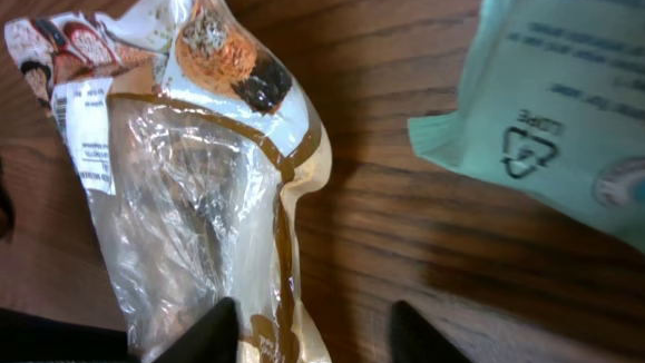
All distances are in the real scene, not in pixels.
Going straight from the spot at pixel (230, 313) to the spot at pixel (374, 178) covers 5.3 centimeters.
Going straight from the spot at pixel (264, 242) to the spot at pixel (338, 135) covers 3.8 centimeters.
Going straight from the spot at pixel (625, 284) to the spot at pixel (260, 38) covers 11.6 centimeters.
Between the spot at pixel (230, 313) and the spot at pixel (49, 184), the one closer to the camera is the spot at pixel (230, 313).
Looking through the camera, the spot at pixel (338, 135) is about 10.9 centimeters away.
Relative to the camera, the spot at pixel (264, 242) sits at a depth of 10.3 centimeters.
